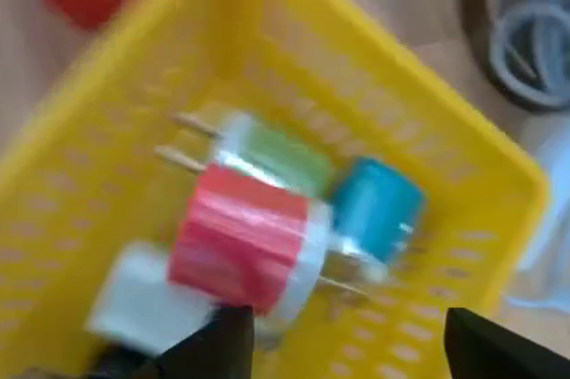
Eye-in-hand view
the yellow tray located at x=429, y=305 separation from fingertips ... 36 mm
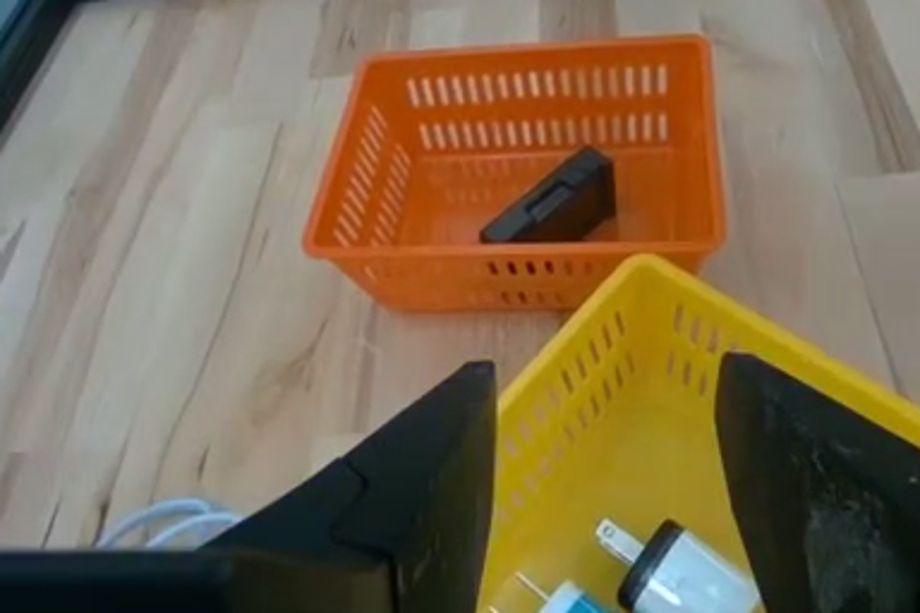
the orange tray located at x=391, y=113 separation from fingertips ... 274 mm
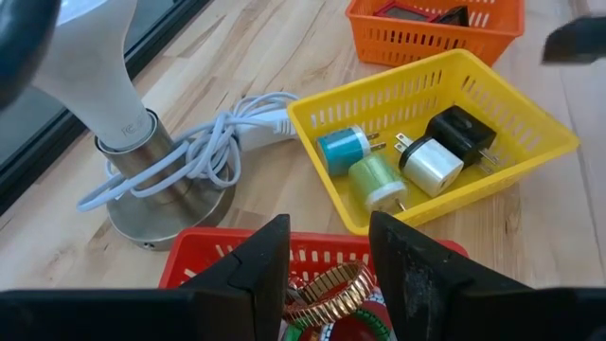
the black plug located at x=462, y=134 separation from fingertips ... 164 mm
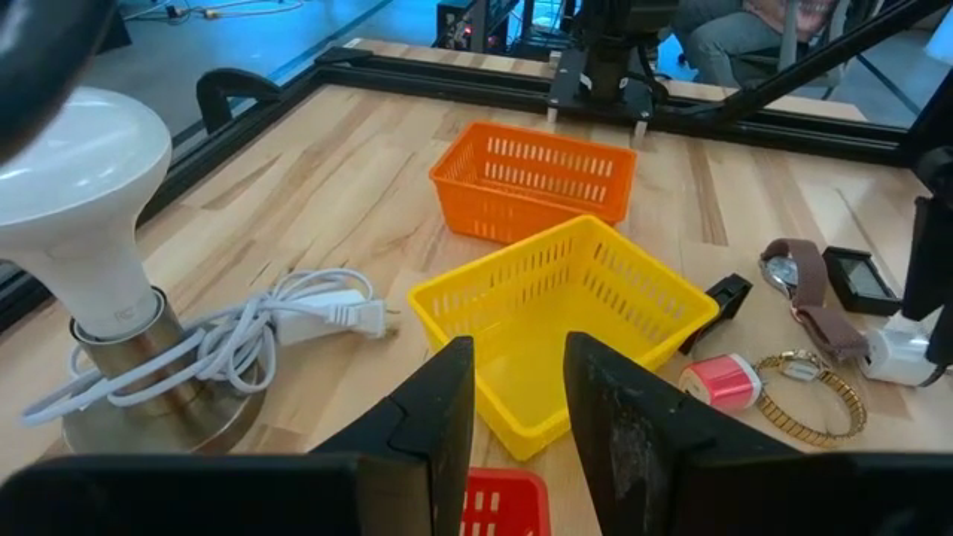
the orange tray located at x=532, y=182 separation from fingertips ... 371 mm
